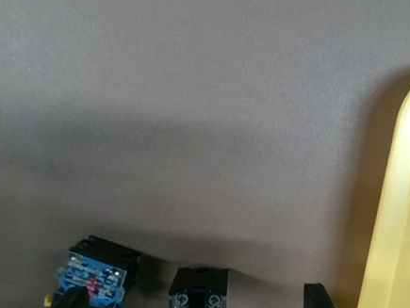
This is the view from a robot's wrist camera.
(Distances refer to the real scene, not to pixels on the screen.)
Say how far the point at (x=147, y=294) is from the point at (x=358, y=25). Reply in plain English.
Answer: It's about 7.6 in.
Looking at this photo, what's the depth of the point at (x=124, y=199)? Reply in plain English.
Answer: 8.4 in, roughly.
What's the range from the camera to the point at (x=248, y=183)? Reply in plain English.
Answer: The camera is 8.1 in from the point at (x=248, y=183).
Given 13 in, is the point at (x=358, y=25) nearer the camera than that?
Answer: Yes
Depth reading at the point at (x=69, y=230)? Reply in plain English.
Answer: Approximately 8.6 in.
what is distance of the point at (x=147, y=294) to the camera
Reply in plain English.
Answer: Somewhere near 8.5 in.
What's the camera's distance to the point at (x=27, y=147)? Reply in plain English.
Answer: Looks like 8.5 in.
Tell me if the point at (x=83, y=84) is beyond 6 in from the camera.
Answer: Yes
